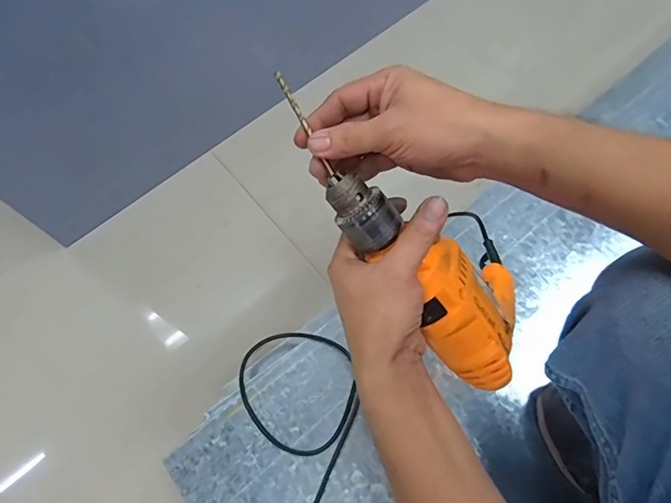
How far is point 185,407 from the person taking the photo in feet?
2.875

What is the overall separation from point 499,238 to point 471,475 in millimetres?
508

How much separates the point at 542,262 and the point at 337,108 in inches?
21.12

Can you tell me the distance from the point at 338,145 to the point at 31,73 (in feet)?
1.720

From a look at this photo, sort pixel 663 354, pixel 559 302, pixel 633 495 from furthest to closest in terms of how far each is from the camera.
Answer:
pixel 559 302
pixel 633 495
pixel 663 354

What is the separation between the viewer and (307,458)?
0.648 metres

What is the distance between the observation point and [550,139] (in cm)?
27.8

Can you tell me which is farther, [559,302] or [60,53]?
[559,302]

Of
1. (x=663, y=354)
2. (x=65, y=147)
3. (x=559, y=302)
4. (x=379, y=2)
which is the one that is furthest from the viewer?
(x=379, y=2)

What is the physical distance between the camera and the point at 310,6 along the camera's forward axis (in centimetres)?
103.9

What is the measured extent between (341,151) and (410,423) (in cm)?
19.1

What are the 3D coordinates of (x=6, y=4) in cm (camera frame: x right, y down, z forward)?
(-42.7, -32.2, 59.0)

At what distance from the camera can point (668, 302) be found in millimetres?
297

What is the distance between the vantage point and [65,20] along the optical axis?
2.097ft

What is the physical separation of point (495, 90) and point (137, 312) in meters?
1.349

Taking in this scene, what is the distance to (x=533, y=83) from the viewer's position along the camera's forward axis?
1703 millimetres

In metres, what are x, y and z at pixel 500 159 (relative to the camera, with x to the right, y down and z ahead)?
(0.106, -0.059, 0.293)

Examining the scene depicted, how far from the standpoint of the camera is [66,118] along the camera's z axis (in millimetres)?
628

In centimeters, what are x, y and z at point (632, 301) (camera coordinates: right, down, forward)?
(19.8, 3.3, 31.0)

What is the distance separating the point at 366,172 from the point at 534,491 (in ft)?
1.679

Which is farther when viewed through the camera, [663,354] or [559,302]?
[559,302]

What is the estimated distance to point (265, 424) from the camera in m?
0.667

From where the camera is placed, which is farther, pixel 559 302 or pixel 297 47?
pixel 297 47
